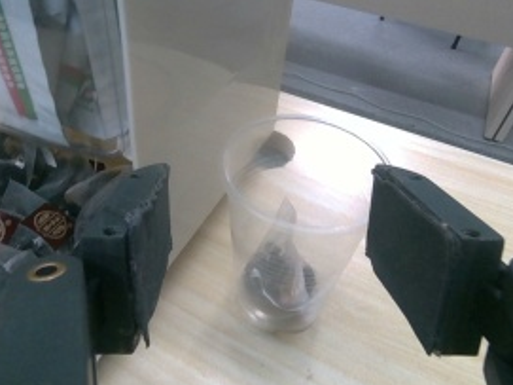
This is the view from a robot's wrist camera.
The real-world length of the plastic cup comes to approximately 11 centimeters.
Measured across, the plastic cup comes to 5 centimeters.
